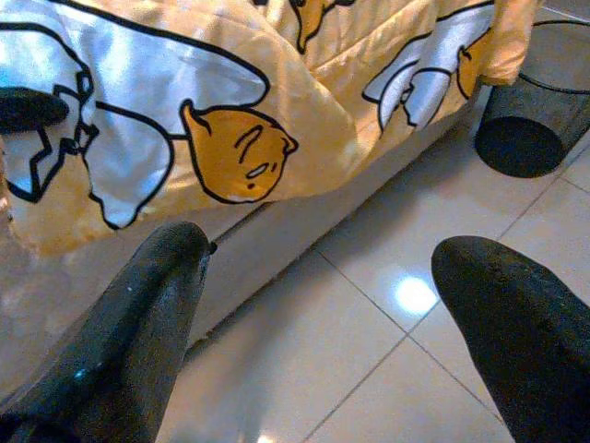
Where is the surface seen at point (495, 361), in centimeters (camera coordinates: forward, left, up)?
(7.9, -4.2, -3.0)

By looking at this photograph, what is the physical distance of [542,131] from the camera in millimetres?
816

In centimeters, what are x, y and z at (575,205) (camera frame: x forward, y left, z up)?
(82.1, -61.7, 3.1)

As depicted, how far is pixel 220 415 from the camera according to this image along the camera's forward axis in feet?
2.197

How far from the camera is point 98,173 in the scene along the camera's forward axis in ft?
1.049

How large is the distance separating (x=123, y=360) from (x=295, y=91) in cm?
35.1

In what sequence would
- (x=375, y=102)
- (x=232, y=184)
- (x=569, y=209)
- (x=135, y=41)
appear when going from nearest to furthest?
1. (x=135, y=41)
2. (x=232, y=184)
3. (x=375, y=102)
4. (x=569, y=209)

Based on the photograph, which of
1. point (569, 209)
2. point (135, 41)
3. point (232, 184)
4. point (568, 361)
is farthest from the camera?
point (569, 209)

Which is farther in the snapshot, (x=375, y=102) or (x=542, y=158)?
(x=542, y=158)

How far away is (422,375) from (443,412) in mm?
64

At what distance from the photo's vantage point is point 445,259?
0.097 m

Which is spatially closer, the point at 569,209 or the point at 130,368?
the point at 130,368

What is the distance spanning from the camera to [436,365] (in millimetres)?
683

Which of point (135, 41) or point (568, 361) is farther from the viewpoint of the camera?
point (135, 41)

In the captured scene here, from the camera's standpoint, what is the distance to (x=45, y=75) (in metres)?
0.277

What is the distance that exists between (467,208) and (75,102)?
78.7 centimetres

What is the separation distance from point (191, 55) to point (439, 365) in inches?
25.54

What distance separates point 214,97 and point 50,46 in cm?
12.6

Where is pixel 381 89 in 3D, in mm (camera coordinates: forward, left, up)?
(521, -121, 181)

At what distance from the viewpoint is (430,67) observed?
0.556m

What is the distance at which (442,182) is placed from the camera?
0.874 metres

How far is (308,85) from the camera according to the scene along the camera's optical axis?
1.248 ft

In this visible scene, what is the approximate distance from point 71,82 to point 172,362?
0.284 meters
